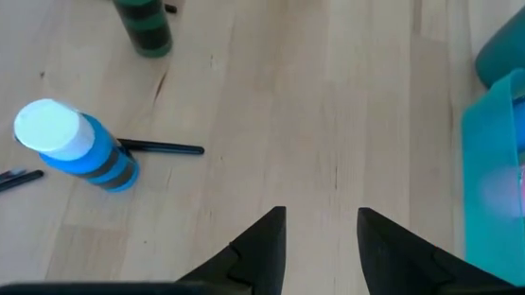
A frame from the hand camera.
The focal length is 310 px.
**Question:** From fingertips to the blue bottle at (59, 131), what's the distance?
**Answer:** 135 millimeters from the fingertips.

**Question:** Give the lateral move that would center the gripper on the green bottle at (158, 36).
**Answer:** Around 123 millimeters left.

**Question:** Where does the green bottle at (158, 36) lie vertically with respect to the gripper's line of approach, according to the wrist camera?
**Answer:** Jog 69 millimeters up.

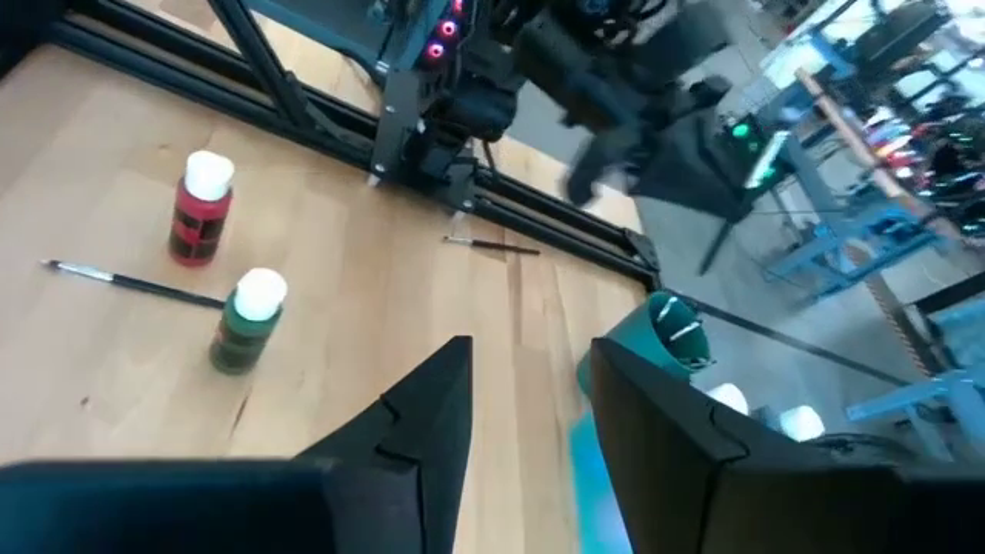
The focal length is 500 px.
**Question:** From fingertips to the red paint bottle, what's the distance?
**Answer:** 313 millimeters from the fingertips.

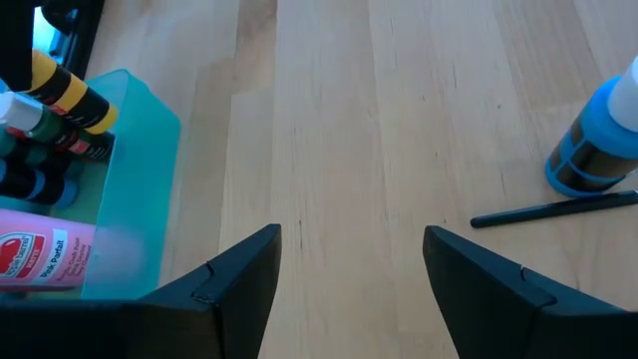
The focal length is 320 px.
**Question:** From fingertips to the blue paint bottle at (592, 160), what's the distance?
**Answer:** 122 millimeters from the fingertips.

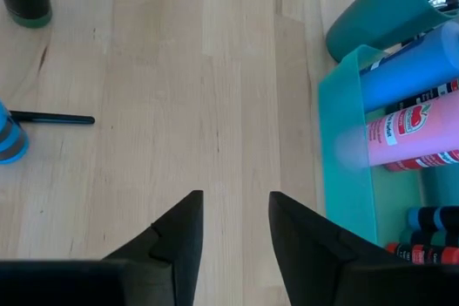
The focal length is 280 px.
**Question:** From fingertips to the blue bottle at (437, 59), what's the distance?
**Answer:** 245 millimeters from the fingertips.

